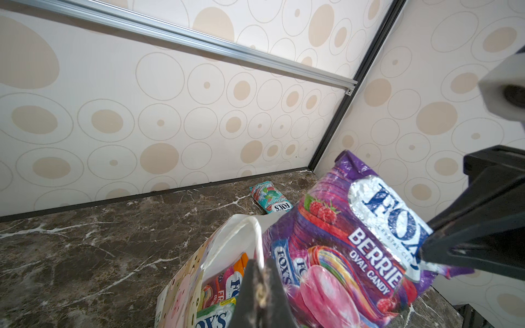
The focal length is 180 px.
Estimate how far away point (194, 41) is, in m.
0.402
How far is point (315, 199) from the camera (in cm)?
14.7
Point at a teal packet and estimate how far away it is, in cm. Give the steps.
Position in the image: (271, 200)
Edge pixels: (260, 207), (278, 190)
Size in pixels = sqrt((278 - 260)**2 + (207 - 190)**2) = 25 px
Physical size ~ 9.2 cm
Depth = focal length * physical size / size in pixels = 180 * 9.2 / 25 = 66.2 cm
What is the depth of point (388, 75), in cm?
73.2
